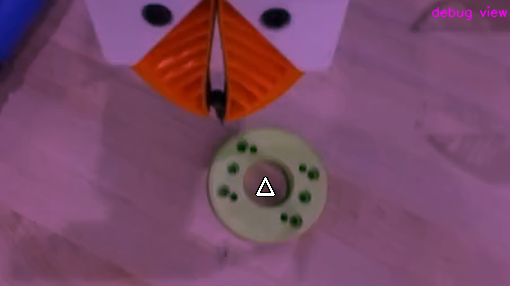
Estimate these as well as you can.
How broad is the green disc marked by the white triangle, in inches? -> 3.5 inches
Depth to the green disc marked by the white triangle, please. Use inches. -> 12.6 inches
